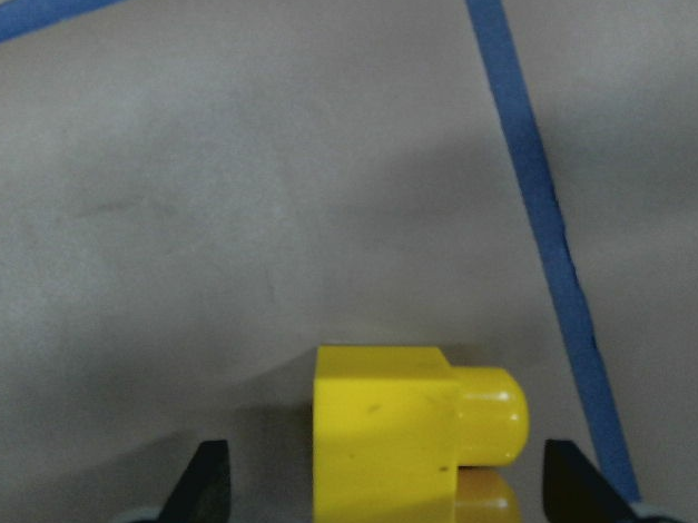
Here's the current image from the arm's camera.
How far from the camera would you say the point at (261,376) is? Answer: approximately 6.5 inches
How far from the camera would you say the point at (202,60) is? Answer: approximately 6.0 inches
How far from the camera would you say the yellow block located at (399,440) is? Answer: approximately 5.2 inches
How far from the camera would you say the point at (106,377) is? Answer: approximately 6.4 inches
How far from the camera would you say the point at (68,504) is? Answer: approximately 6.6 inches
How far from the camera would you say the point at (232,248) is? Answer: approximately 6.3 inches
